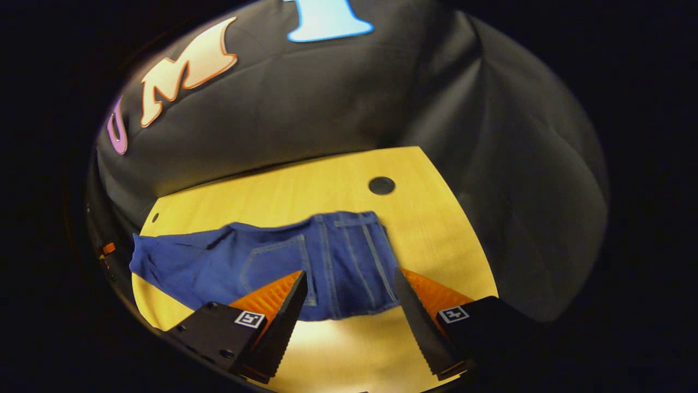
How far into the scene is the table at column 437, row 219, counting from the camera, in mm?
roughly 262 mm

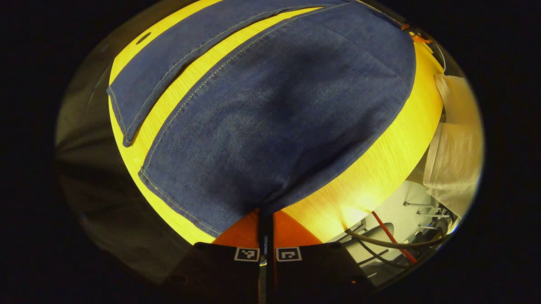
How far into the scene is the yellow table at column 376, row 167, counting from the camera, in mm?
roughly 127 mm

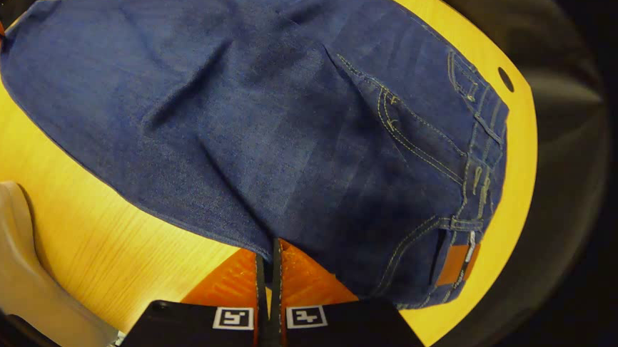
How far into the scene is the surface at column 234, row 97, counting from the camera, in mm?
roughly 138 mm

